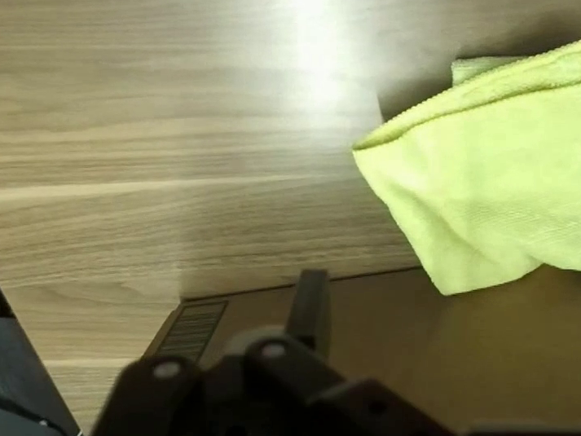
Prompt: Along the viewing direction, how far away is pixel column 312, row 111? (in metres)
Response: 0.362m

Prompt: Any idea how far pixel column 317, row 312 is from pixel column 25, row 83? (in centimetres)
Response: 33.8cm

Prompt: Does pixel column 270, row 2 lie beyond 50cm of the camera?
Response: Nope

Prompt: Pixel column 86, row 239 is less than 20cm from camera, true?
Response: Nope

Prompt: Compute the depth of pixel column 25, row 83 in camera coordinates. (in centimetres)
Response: 40.4cm

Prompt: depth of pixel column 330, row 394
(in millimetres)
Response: 95mm

